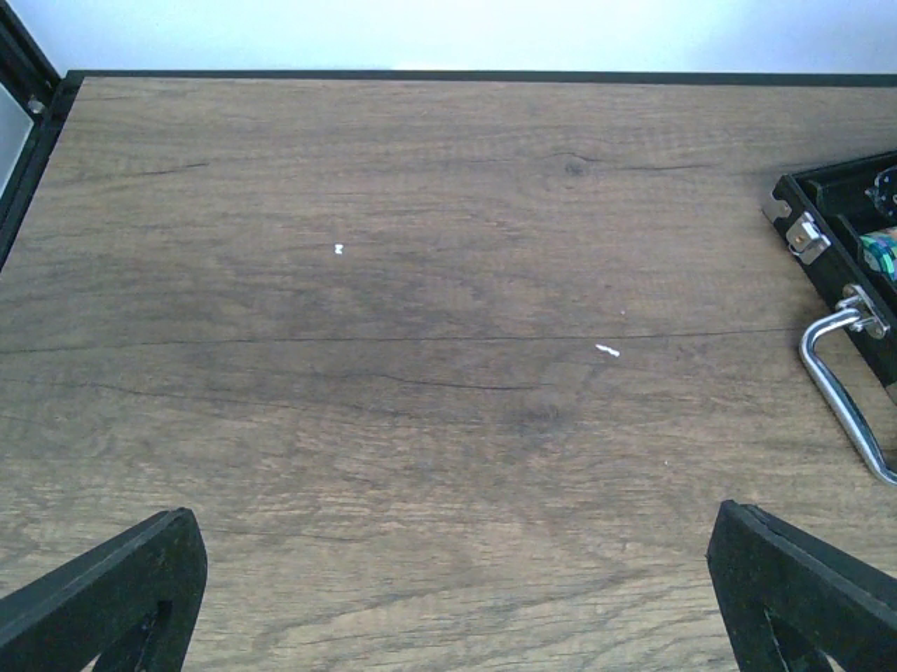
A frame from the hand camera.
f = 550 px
> Would rotating the camera to the left push the silver latch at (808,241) further from the centre of view?
yes
> Suppose another picture is butted against this photo's left edge. Is the silver latch nearer that shared border than the opposite edge?
no
> Assuming grippers parked at each side edge of the image and the closer one picks things up, will the left gripper pick up the chrome handle?
no
> Hit the chrome handle sideways toward the farthest side edge of the frame. Which way is that, right or left?
left
